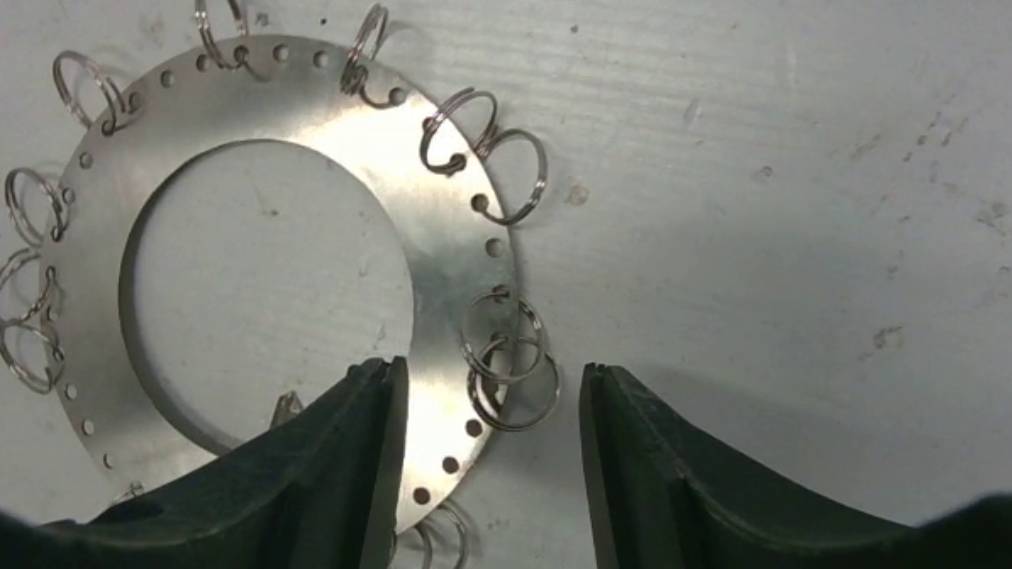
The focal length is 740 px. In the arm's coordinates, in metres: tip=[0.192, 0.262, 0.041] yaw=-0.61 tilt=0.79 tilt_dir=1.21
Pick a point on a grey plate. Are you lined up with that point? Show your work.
Grey plate: at (204, 110)
Spot straight below the gripper: (527, 340)
Gap right in the picture ≈ -0.088 m
Gap up in the picture ≈ 0.058 m
Picture right, in the arm's axes = (cos(yaw), sin(yaw)) = (cos(-0.61), sin(-0.61)) = (0.820, -0.573)
Picture up, in the arm's axes = (-sin(yaw), cos(yaw)) = (0.573, 0.820)
Move = gap right × picture right + gap up × picture up = -0.088 × (0.820, -0.573) + 0.058 × (0.573, 0.820) = (-0.039, 0.098) m
Goal = tip + move = (0.192, 0.262) + (-0.039, 0.098) = (0.153, 0.360) m
Length of the move = √((-0.039)² + 0.098²) = 0.105 m
Lined up (within 0.02 m)? 0.105 ≥ 0.02, so no
